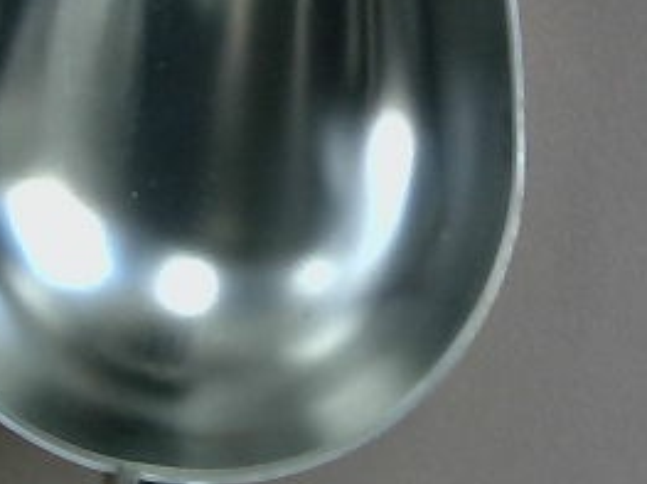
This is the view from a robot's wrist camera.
**How far off is the point at x=635, y=234 from whoever took this picture?**
Close to 218 mm.

**please estimate depth for the point at x=606, y=18**
That's 212 mm.

**Depth ordering question: the point at x=584, y=286 in front of the point at x=242, y=8 relative to the camera?**
nope

**Report the point-to-point distance between the point at x=335, y=470 and the point at x=584, y=286.**
59 mm or so.

**Straight-line distance, the point at x=242, y=8 to the point at x=635, y=234?**
About 87 mm apart.

**The point at x=559, y=480 or the point at x=170, y=13, which one's closer?**
Pretty sure it's the point at x=170, y=13.

